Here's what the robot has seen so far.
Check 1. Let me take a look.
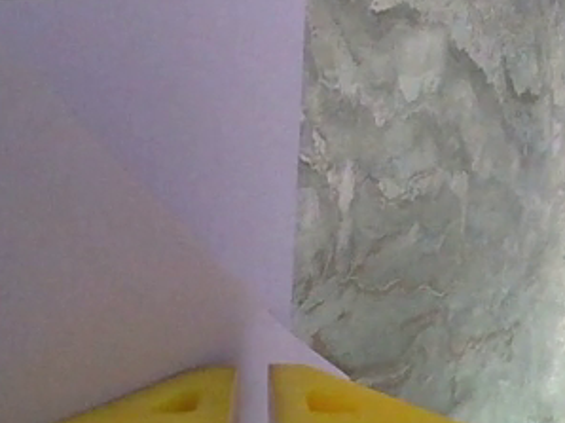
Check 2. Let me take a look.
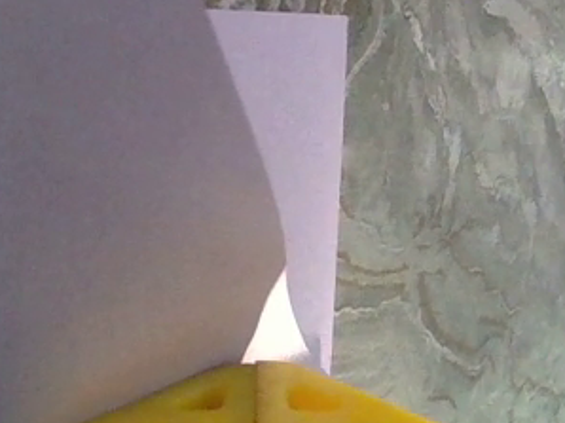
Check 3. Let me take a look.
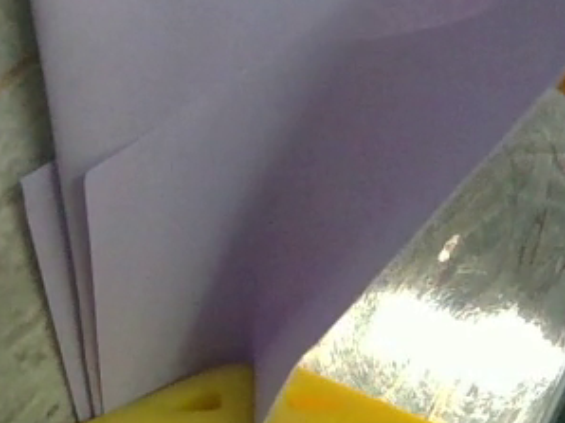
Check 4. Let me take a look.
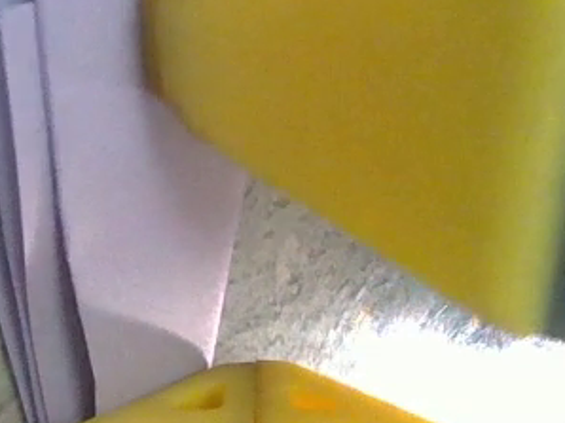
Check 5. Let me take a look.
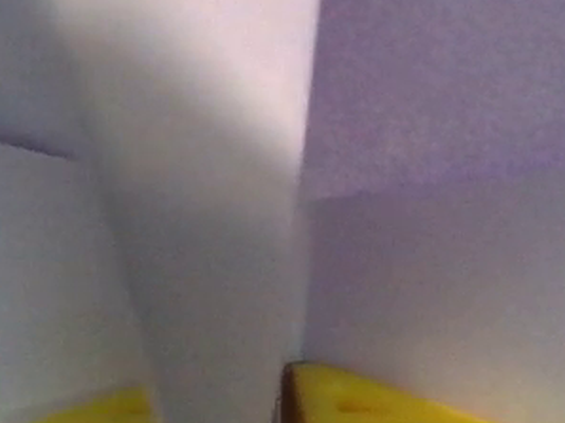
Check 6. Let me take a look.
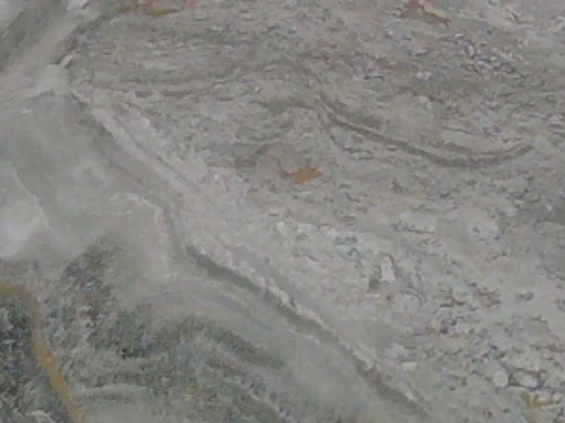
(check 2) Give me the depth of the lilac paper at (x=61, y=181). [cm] 7.3 centimetres
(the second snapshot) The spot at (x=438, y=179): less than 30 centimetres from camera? yes
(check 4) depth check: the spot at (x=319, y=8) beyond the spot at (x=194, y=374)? no
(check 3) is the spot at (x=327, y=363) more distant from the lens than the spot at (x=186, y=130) yes
